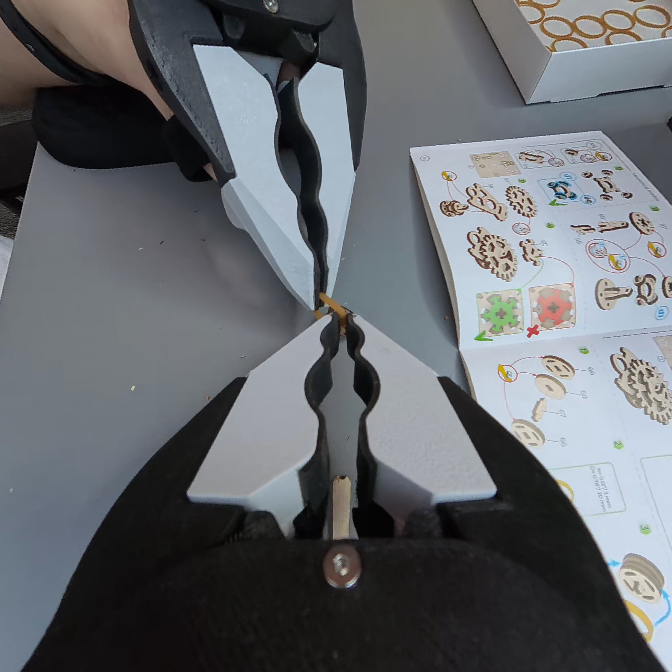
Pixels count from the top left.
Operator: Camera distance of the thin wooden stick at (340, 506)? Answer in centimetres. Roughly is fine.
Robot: Roughly 15 cm
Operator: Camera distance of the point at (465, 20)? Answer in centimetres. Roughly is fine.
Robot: Roughly 28 cm
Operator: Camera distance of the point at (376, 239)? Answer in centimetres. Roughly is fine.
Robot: Roughly 20 cm
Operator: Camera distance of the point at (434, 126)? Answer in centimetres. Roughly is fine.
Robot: Roughly 24 cm
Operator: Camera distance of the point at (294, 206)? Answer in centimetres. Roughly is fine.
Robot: Roughly 14 cm
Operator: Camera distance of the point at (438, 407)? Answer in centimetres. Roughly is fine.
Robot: Roughly 8 cm
